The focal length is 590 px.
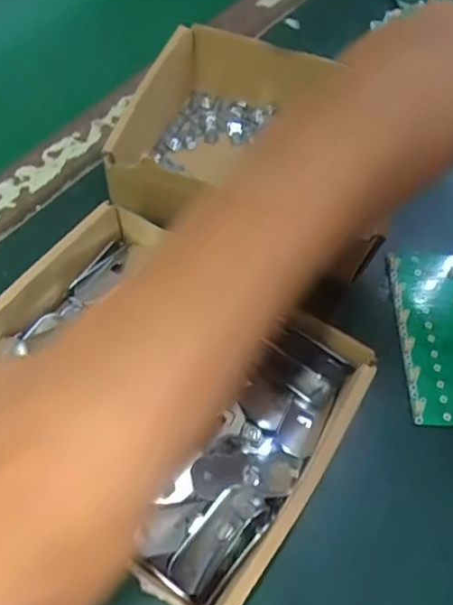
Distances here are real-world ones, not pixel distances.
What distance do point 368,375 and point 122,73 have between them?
0.865m

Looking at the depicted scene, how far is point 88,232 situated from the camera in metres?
0.311

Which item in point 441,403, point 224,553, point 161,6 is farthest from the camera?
point 161,6

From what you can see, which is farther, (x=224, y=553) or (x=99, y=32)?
(x=99, y=32)

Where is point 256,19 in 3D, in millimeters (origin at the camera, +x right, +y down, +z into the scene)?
(26, -247, 503)

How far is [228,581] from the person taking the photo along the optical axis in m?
0.240

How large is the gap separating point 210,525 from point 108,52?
881 mm

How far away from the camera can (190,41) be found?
404 millimetres

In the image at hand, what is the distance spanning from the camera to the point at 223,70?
1.380 ft

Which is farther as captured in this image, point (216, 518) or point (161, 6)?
point (161, 6)

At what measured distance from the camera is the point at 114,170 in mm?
336

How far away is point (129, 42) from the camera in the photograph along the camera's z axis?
3.122 ft

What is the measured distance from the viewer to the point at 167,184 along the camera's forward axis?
1.095 ft

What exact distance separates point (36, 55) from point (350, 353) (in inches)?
32.56

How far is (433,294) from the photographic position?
35.9cm

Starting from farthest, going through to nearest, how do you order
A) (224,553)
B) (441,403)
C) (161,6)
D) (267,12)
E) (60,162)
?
(161,6)
(267,12)
(60,162)
(441,403)
(224,553)

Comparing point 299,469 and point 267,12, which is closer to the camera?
point 299,469

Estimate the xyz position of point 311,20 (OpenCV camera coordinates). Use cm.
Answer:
(7.4, -24.4, 49.9)

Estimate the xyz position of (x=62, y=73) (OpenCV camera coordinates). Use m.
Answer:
(-0.272, -0.380, 0.956)

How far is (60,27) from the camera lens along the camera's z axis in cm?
88.7

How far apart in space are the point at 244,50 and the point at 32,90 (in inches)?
26.39

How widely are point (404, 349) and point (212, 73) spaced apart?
0.240m

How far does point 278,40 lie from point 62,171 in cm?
24.2
